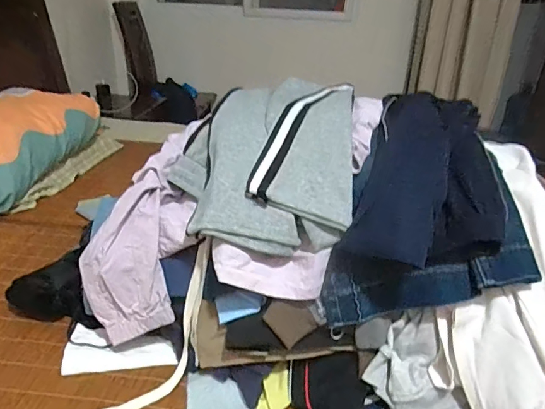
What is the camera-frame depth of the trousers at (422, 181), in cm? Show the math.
Opposite edges: (420, 93), (420, 268)
True size parallel to the image plane: about 26.4 cm
Size in pixels = 268 - 93 = 175 px
Focal length: about 420 px
Distance from the camera = focal length * true size / size in pixels = 420 * 26.4 / 175 = 63.4 cm
